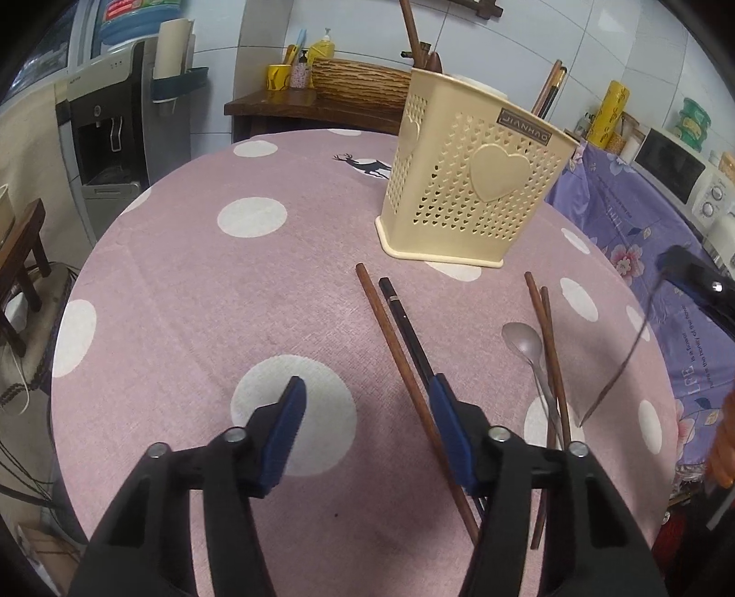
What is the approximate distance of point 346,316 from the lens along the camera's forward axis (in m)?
0.187

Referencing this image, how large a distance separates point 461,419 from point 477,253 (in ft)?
0.653

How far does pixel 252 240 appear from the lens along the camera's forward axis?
0.708 feet

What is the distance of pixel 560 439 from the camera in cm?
15.0

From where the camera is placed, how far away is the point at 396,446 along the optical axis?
0.451ft

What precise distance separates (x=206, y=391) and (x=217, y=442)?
78 millimetres

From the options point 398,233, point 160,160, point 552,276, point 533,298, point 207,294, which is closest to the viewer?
point 207,294

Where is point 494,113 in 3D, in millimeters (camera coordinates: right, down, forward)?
(83, -128, 138)

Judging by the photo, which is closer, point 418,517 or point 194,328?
point 418,517

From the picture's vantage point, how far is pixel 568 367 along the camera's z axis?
0.656 feet

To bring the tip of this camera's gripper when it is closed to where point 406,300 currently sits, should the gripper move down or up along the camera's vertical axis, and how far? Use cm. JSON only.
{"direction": "up", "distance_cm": 4.0}

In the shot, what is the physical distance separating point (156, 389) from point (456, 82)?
251mm

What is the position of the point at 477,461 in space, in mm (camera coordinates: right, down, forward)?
(31, 44, 67)

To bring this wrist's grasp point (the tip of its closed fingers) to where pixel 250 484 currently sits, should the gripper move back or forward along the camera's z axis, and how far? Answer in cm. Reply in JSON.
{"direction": "back", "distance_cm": 7.1}

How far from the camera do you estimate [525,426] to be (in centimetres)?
15.7

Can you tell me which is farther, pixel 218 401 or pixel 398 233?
pixel 398 233

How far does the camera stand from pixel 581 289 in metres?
0.292

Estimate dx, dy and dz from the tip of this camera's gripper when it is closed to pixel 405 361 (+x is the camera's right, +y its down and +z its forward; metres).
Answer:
(0.023, -0.002, 0.040)

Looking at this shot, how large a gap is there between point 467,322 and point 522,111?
164 mm

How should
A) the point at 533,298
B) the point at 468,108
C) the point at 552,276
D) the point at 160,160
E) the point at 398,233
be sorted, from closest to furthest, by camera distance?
the point at 468,108
the point at 398,233
the point at 533,298
the point at 552,276
the point at 160,160

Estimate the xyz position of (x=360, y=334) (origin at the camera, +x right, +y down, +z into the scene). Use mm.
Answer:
(-5, 17, 180)

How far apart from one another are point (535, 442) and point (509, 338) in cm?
8.7

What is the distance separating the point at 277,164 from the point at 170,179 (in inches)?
5.71

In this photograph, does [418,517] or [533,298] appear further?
[533,298]

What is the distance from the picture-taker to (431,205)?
20.1 cm

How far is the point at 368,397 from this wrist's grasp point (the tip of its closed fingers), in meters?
0.028

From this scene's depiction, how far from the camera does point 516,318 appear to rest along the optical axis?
223 millimetres
